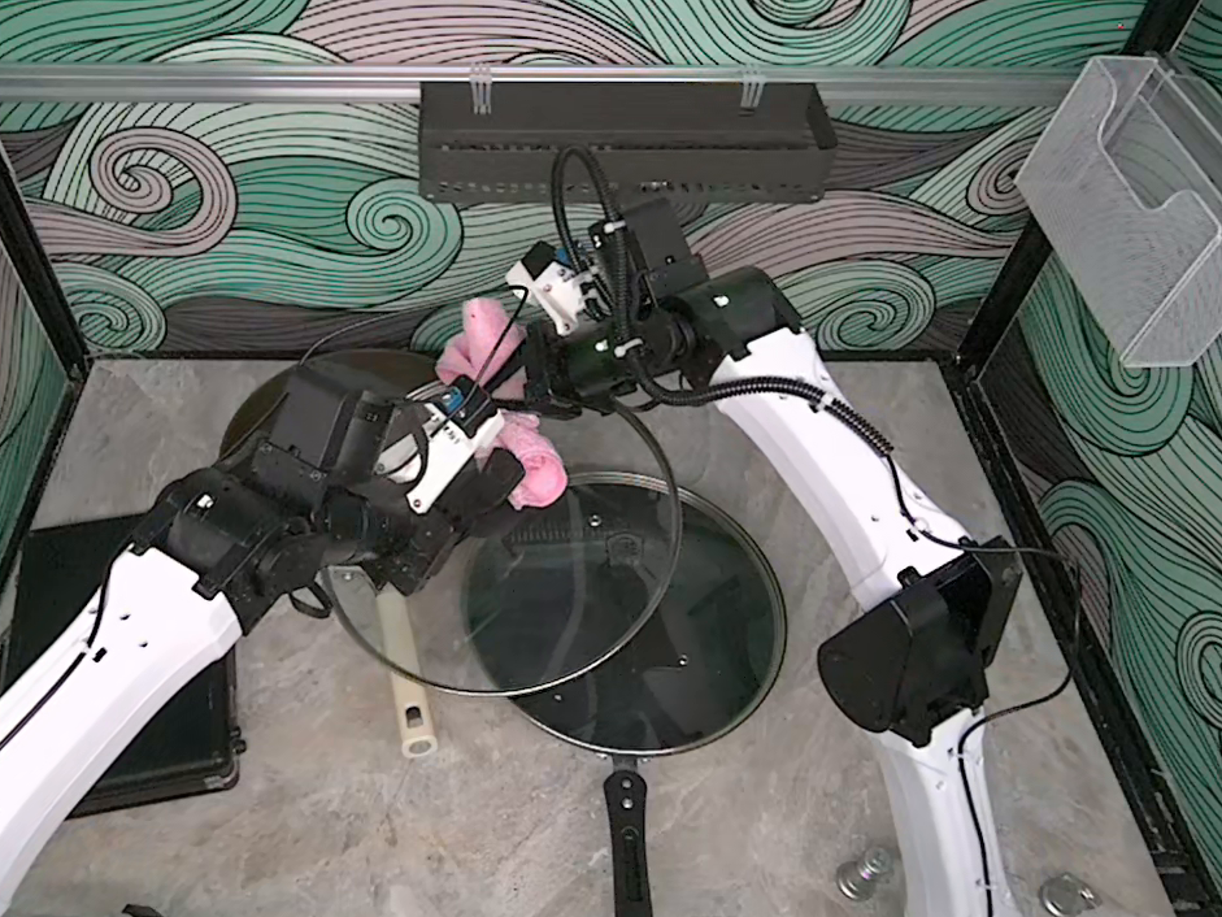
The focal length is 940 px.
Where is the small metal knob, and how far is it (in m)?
(855, 879), 0.804 m
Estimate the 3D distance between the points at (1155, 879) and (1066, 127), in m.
0.710
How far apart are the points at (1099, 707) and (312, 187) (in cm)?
99.9
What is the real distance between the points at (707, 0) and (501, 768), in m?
0.767
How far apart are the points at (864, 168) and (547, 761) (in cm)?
73.5
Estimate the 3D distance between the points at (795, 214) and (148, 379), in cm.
82.7
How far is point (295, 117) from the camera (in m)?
1.028
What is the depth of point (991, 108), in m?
1.014
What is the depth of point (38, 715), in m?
0.438
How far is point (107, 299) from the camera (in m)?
1.215
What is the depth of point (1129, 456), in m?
0.993
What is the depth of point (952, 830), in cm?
61.1
